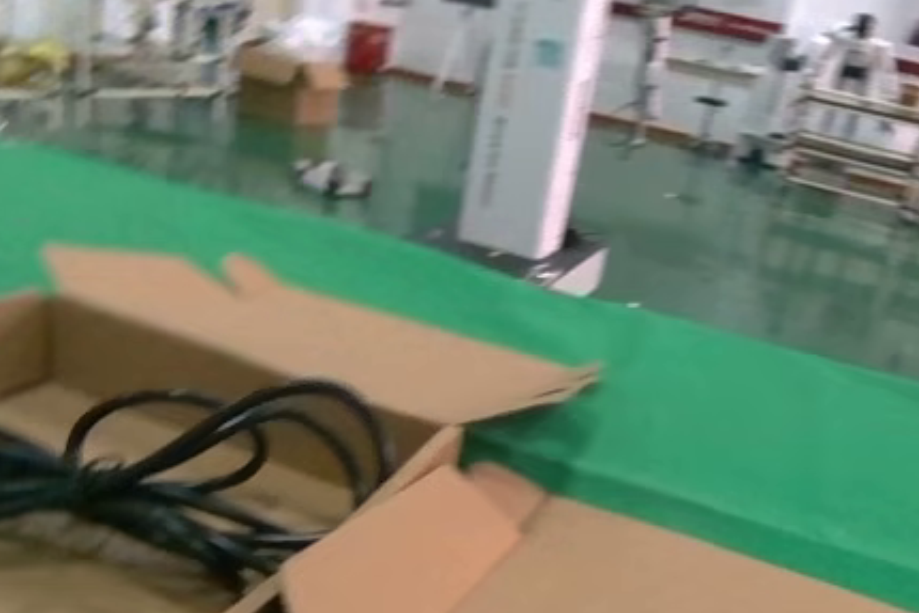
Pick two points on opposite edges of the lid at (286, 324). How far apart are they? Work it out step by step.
Real span ≈ 30.6 cm
Endpoints: (48, 251), (544, 404)
Span in the image = sqrt((544 - 48)^2 + (404 - 251)^2) = 519 px
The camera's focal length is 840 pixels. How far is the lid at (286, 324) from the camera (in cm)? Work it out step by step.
Depth = focal length * real span / span in the image = 840 * 30.6 / 519 = 49.5 cm
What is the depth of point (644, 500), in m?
0.46
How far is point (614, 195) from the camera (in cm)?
494.0
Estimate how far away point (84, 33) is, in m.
4.36
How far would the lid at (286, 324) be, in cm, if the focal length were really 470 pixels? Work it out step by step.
Depth = focal length * real span / span in the image = 470 * 30.6 / 519 = 27.7 cm
